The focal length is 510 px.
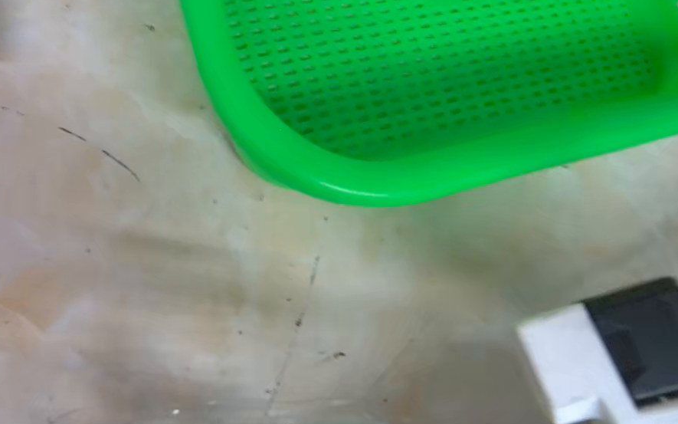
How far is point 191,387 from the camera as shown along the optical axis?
234 mm

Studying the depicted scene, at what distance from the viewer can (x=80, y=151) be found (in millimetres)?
238

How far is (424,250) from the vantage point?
0.999 ft

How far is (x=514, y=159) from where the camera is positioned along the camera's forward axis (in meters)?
0.211

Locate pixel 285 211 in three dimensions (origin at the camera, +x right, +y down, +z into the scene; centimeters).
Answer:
(-3.0, 0.0, 27.7)

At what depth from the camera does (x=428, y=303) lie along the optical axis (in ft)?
0.975

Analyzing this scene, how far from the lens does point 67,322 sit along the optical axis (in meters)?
0.216

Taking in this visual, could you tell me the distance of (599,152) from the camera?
231 mm

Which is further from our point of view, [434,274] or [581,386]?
[434,274]

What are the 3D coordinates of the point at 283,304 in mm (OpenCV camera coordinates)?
(-29, 44, 263)

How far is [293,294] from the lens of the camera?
0.267m

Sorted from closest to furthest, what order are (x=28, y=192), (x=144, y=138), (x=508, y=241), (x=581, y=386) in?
(x=581, y=386) → (x=28, y=192) → (x=144, y=138) → (x=508, y=241)

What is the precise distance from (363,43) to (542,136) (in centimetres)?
13.4

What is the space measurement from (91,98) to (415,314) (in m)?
0.201

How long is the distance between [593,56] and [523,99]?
0.215 feet

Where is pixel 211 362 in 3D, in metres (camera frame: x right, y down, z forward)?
(-0.061, 0.068, 0.241)

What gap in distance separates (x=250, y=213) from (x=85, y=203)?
85 mm

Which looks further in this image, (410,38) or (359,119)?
(410,38)

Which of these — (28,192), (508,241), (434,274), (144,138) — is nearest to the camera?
(28,192)

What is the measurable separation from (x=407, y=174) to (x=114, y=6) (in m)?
0.188

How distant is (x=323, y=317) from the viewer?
270mm

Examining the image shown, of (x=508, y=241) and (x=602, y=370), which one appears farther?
(x=508, y=241)

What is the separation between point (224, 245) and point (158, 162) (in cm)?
5.3
